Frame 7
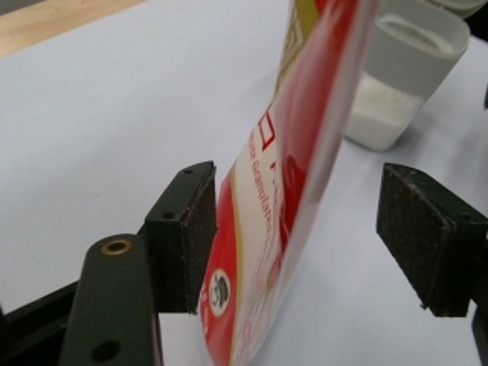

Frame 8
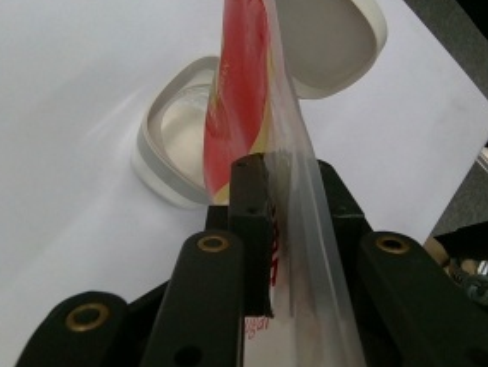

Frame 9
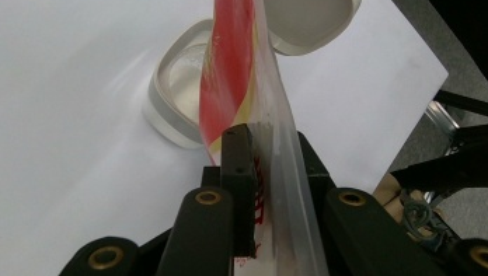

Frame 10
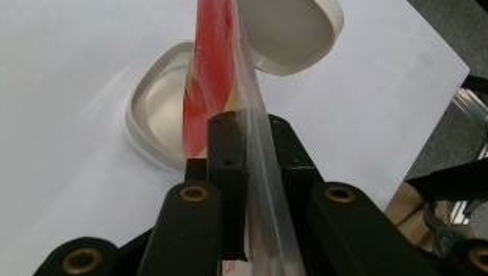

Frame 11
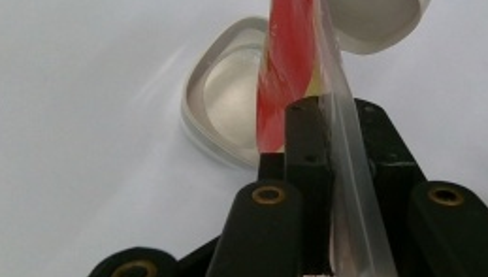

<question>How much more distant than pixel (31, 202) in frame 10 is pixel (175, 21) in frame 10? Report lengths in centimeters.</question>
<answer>Depth difference is 5.9 cm.</answer>
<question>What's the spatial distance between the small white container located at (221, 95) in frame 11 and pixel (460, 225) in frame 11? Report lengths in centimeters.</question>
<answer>My estimate is 26.5 cm.</answer>
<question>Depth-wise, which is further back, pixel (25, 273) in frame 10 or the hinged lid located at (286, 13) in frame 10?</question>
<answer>Pixel (25, 273) in frame 10.</answer>
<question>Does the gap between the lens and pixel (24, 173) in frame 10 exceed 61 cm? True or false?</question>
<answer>False.</answer>
